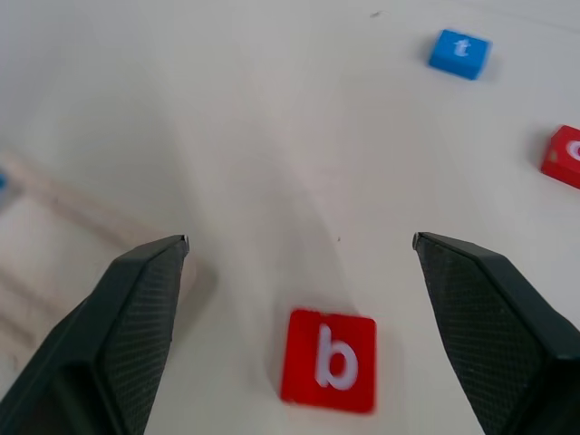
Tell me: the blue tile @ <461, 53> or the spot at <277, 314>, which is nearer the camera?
the spot at <277, 314>

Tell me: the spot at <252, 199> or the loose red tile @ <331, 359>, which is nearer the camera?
the loose red tile @ <331, 359>

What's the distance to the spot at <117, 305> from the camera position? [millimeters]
around 63 millimeters

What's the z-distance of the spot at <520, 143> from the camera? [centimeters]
around 18.8 centimeters

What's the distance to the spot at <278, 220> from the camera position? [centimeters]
around 16.8 centimeters

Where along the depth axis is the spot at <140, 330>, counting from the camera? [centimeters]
around 6.8 centimeters

